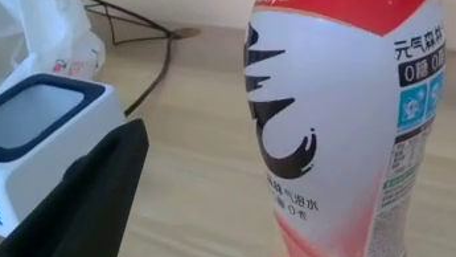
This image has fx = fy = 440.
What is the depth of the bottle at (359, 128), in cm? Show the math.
True size ≈ 5.5 cm
Edges: (255, 128), (430, 128)
Apparent size = 430 - 255 = 175 px
Distance = focal length × true size / apparent size = 440 × 5.5 / 175 = 13.8 cm
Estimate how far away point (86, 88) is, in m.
0.324
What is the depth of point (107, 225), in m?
0.093
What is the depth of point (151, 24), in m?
0.634
